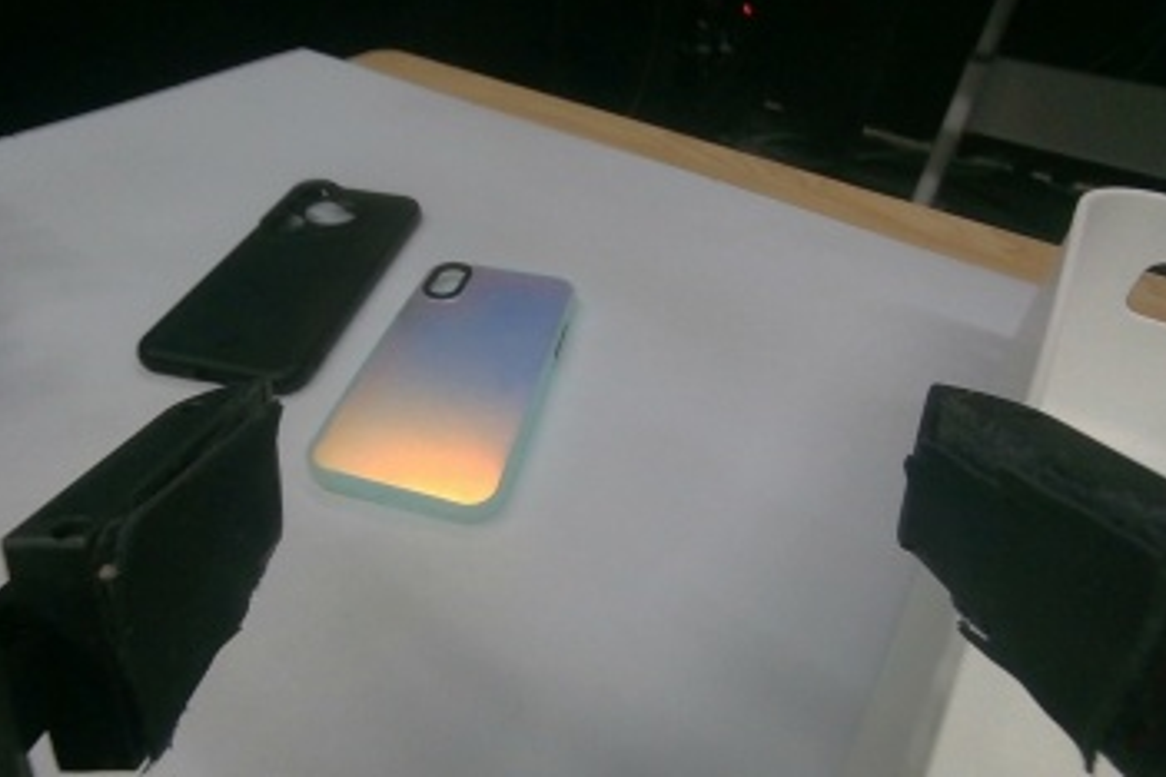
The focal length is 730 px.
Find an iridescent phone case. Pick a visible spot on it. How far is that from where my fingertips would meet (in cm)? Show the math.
Where the fingertips would meet: pixel (573, 419), depth ≈ 11.2 cm
Iridescent phone case: pixel (456, 386), depth ≈ 29.2 cm
Forward = object depth − fingertip depth = 29.2 − 11.2 = 18.0 cm
Right of the fingertips ≈ -3.3 cm
Down from the fingertips ≈ -0.3 cm
Total distance = √(forward² + right² + down²) = √(18.0² + (-3.3)² + (-0.3)²) = 18.3 cm
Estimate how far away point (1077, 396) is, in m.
0.28
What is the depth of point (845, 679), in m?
0.21
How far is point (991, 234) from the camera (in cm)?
45.6
